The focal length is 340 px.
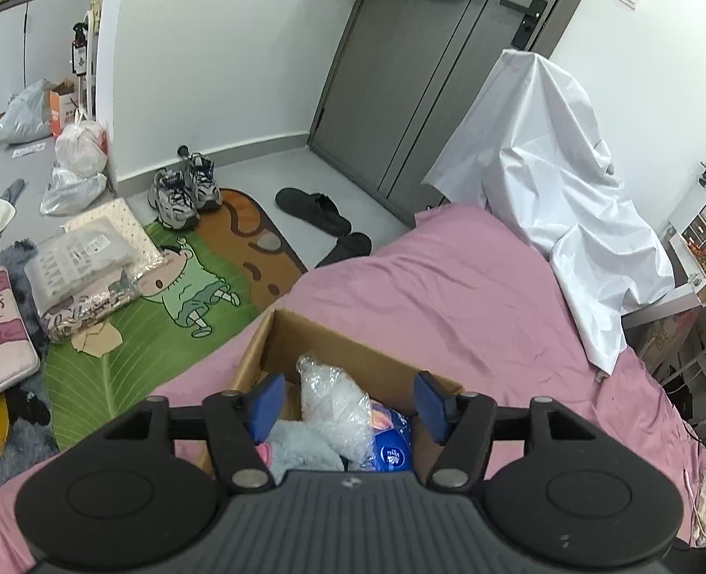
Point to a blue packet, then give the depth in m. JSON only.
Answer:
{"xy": [393, 448], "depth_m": 0.235}

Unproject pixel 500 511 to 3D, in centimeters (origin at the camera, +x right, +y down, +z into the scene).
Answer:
(2.6, 3.9, 4.7)

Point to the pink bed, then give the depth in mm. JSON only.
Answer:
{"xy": [445, 289], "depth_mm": 439}

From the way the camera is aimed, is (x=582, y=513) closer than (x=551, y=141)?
Yes

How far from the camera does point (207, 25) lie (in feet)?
2.431

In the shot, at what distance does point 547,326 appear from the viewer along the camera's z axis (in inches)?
18.27

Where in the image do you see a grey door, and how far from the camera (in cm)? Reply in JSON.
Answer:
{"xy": [427, 73], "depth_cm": 103.5}

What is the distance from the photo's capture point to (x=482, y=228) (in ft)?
1.892

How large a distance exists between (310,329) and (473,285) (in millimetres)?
308

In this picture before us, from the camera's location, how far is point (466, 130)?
0.684m

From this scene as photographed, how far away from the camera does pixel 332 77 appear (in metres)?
1.283

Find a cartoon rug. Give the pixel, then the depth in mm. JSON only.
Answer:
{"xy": [170, 312], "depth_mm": 760}

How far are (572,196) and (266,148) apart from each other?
1182 mm

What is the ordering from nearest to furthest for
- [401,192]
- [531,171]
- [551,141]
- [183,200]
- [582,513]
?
[582,513], [531,171], [551,141], [183,200], [401,192]

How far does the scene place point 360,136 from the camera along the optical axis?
52.77 inches

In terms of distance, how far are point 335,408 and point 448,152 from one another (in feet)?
2.290

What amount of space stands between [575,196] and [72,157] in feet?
4.546

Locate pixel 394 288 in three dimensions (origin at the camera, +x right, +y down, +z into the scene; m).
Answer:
(0.050, 0.002, 0.407)

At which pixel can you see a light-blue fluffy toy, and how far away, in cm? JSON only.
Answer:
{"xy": [300, 442], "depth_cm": 18.2}

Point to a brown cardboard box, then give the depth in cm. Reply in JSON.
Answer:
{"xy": [340, 344], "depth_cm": 23.5}

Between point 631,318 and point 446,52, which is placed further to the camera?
point 446,52

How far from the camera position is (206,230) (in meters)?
0.975

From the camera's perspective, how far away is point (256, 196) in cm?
116.9
